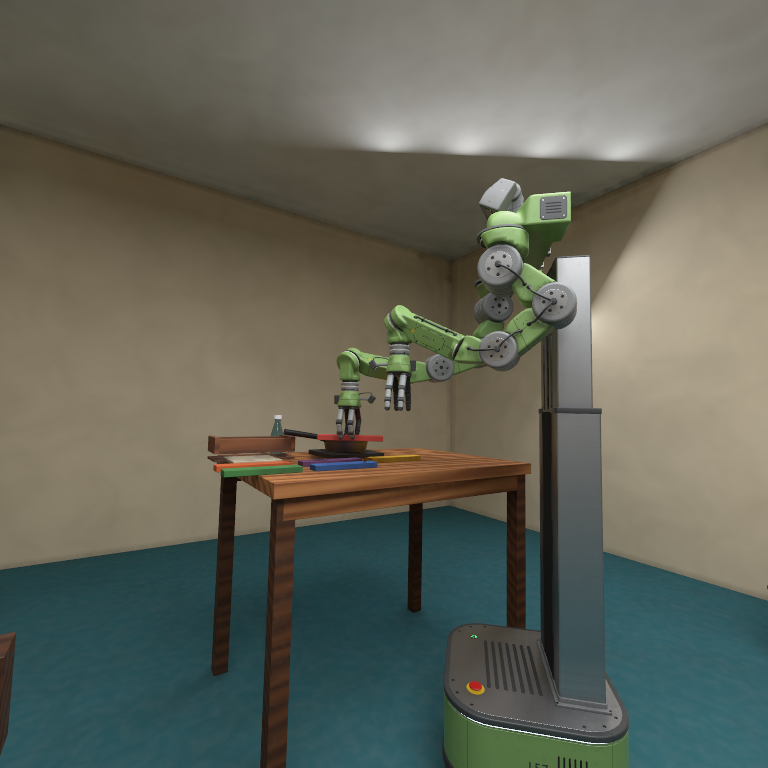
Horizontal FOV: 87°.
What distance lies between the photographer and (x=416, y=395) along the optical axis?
4.15m

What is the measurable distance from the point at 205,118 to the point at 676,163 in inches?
119.78

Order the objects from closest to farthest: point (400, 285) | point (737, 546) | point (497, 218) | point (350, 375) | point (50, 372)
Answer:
point (497, 218)
point (350, 375)
point (737, 546)
point (50, 372)
point (400, 285)

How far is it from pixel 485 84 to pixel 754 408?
2.33m

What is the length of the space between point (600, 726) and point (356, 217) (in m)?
3.55

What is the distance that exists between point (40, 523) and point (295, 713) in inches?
86.69

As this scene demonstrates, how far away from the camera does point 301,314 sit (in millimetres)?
3502

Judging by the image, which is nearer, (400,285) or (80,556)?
(80,556)

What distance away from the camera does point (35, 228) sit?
2.55m

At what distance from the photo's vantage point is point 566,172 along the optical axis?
283.7cm

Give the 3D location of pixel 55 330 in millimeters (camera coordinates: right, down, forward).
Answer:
(-2106, -343, 2576)

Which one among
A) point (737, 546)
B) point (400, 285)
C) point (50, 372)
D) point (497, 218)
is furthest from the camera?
point (400, 285)

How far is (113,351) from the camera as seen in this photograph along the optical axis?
274.1 cm

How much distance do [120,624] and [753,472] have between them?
11.064 ft

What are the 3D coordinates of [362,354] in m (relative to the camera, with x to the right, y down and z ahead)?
(-0.073, -0.101, 1.370)

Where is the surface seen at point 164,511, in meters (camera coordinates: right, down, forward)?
(-1.563, 0.908, 2.862)

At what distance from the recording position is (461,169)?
2.83m

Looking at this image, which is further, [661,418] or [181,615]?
[661,418]

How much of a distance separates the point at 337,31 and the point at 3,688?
241.6cm

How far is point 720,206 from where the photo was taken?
8.145 ft

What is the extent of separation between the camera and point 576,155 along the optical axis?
2.65 m

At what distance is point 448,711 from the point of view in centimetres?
105.0
